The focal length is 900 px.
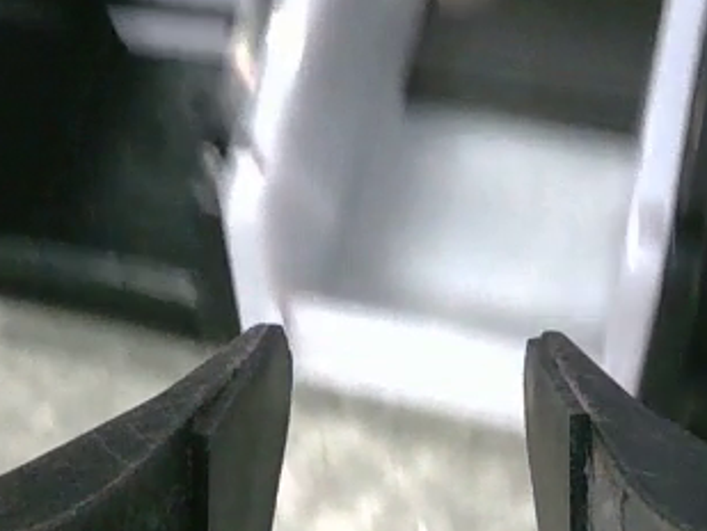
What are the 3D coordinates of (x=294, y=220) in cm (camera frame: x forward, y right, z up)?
(27.6, -1.8, 1.4)

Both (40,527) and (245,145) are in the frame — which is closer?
(40,527)

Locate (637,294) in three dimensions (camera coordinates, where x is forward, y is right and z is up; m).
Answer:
(0.223, 0.072, -0.007)

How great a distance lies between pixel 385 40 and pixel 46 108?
0.130 meters

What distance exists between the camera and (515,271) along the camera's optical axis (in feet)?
0.999

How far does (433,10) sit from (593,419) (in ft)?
0.820

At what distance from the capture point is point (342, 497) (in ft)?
1.011

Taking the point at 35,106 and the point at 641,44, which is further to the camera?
the point at 35,106

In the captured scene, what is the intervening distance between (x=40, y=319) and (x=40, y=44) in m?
0.102

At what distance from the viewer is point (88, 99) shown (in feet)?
1.179

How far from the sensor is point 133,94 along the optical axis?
1.169 ft

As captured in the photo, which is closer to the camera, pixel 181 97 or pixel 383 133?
pixel 383 133

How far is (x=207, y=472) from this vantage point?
0.102 metres

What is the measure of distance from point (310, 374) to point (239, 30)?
107 mm

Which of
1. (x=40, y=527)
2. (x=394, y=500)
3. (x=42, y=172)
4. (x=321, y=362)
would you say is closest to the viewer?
(x=40, y=527)

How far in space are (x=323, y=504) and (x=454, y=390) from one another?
73mm

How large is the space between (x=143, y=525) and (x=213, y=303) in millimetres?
202

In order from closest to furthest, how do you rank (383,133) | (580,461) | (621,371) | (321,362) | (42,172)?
(580,461), (621,371), (321,362), (383,133), (42,172)

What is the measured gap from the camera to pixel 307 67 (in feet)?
0.874

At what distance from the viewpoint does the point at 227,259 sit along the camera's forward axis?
270 millimetres

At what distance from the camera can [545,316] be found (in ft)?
0.981

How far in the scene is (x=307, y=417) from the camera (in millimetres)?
317

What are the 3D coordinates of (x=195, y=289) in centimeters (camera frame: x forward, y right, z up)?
(28.3, -4.8, -0.7)
